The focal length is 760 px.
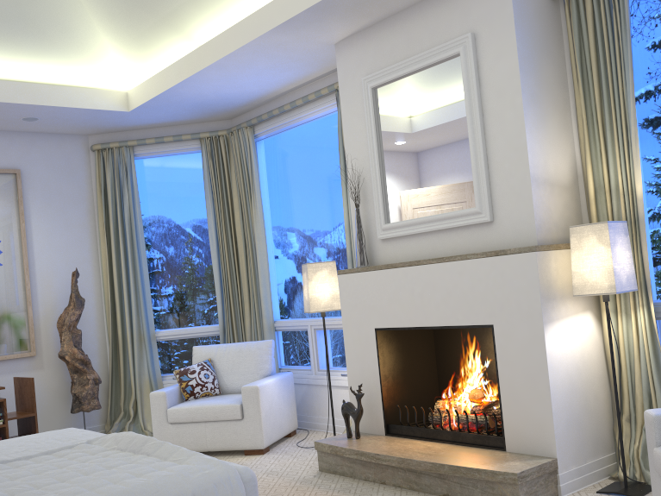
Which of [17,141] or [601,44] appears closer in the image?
[601,44]

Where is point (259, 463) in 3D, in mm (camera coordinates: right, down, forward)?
(-435, 1327, 4695)

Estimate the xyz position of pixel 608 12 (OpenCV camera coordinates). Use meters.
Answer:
(1.30, -1.10, 3.55)

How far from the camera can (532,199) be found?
11.7 ft

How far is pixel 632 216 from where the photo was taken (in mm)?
3484

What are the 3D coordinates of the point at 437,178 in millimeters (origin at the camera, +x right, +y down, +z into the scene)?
(564, -368, 4014)

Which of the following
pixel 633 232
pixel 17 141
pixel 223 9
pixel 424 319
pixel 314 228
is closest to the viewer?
pixel 633 232

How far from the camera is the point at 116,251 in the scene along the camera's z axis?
20.9 feet

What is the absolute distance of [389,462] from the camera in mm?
3779

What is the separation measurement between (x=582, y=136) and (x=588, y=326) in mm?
923

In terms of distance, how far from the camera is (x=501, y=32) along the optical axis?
3652 millimetres

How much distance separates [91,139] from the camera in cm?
648

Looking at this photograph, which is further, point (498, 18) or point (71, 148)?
point (71, 148)

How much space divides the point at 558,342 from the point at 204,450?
2.62 m

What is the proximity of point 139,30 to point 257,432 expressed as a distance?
110 inches

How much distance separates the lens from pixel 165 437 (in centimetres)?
513

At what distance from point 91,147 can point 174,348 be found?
70.7 inches

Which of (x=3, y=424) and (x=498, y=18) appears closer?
(x=498, y=18)

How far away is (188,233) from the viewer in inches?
254

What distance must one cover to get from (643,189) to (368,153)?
1.56m

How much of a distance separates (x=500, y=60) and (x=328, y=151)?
2019 millimetres

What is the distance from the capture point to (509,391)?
3574 mm

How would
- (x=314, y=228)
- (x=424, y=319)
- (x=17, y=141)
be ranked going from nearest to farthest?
(x=424, y=319), (x=314, y=228), (x=17, y=141)
